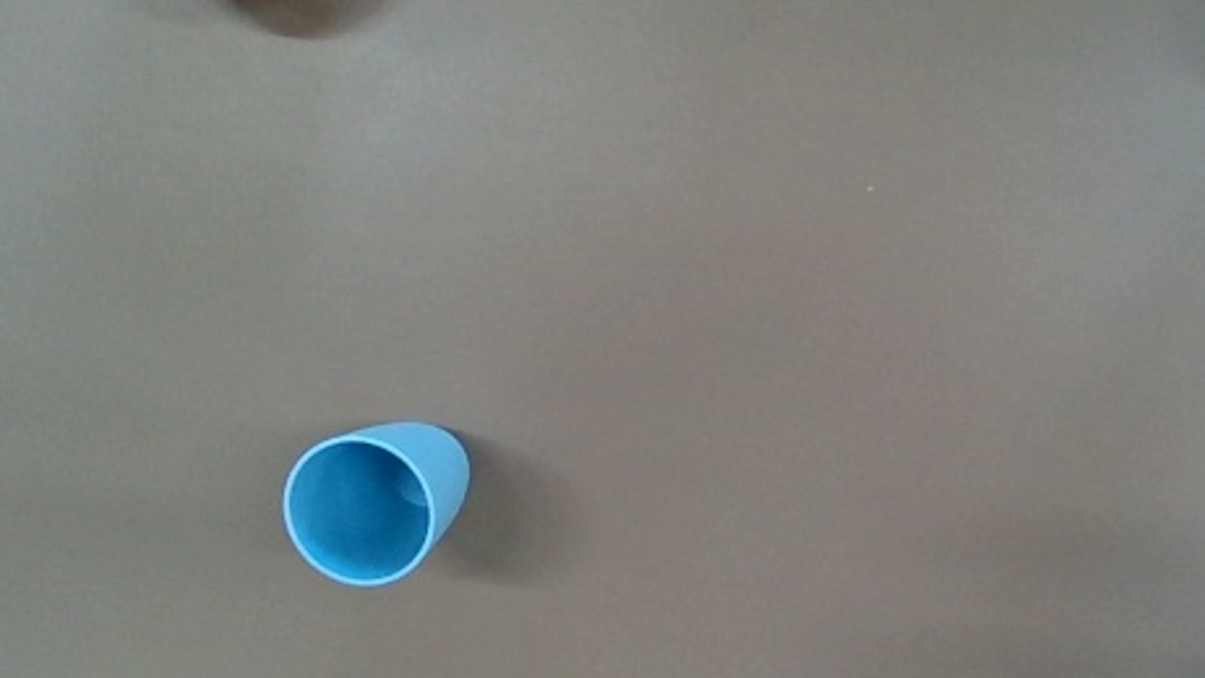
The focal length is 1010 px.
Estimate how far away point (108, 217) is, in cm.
59.3
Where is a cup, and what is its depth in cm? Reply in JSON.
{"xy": [374, 494], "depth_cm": 58.8}
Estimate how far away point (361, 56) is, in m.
0.569
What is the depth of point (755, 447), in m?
0.606
